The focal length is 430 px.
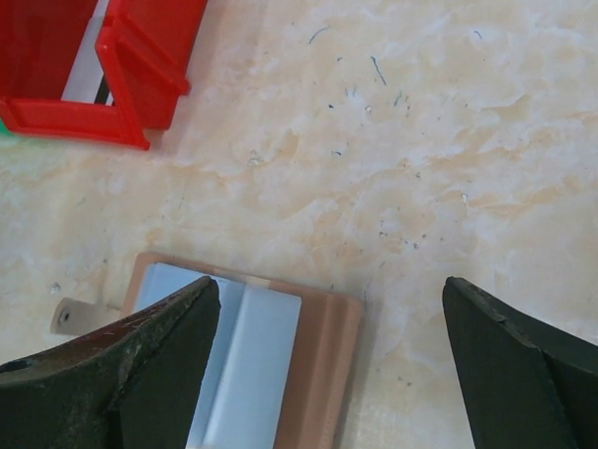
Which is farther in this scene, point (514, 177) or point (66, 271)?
point (66, 271)

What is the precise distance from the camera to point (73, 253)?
32.4 centimetres

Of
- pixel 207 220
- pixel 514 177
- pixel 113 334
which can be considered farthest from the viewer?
pixel 207 220

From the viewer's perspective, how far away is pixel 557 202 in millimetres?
220

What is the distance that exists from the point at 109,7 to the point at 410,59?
183mm

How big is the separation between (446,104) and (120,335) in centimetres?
22.7

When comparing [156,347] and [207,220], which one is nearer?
[156,347]

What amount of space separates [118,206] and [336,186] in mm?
163

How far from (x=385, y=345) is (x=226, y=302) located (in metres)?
0.098

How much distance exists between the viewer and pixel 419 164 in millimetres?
252

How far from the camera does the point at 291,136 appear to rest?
0.287m

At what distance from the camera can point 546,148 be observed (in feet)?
0.752

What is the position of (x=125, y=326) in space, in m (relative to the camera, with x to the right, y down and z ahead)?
(-0.040, 0.024, 0.103)

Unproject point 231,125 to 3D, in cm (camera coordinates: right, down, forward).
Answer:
(-4.6, -6.9, 30.5)

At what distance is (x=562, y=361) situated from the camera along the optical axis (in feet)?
0.234

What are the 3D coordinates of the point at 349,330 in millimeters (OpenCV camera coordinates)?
(29, 61, 243)

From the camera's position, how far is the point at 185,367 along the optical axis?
0.392 feet

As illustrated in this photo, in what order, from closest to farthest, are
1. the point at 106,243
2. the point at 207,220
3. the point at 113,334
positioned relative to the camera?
the point at 113,334
the point at 207,220
the point at 106,243

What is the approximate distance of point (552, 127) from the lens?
231mm

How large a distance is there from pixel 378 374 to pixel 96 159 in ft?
0.851

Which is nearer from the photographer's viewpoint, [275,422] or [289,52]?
[275,422]

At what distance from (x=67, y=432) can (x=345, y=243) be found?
19.8cm

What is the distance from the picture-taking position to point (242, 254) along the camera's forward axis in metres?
0.278
